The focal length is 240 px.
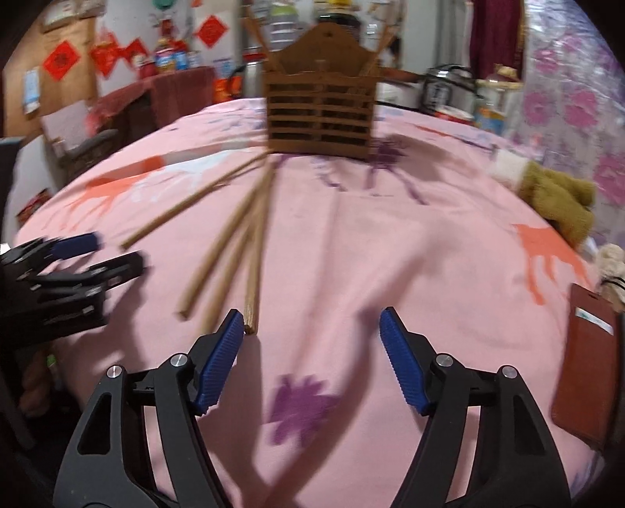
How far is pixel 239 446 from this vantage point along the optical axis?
73mm

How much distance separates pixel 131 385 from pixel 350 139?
314 millimetres

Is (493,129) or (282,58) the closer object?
(282,58)

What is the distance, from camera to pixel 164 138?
41.7cm

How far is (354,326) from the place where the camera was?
12.2 cm

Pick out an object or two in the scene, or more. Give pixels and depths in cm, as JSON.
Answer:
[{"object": "wooden holder", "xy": [320, 117], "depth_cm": 26.7}]

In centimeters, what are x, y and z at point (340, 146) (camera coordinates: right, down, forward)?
(3.6, -13.2, 28.6)

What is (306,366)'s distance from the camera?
104 mm

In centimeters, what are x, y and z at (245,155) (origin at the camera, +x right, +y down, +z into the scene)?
(-9.2, -12.9, 30.2)

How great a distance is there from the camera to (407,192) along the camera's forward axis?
0.770 ft

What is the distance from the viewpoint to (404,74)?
26.63 inches

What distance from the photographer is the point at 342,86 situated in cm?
23.6

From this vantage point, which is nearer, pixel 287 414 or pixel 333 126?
pixel 287 414

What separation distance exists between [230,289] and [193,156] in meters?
0.27

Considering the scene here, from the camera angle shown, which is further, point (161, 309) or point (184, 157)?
point (184, 157)

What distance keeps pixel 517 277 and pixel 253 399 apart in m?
0.21

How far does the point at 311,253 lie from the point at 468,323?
11.5 centimetres

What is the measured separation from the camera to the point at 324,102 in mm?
255
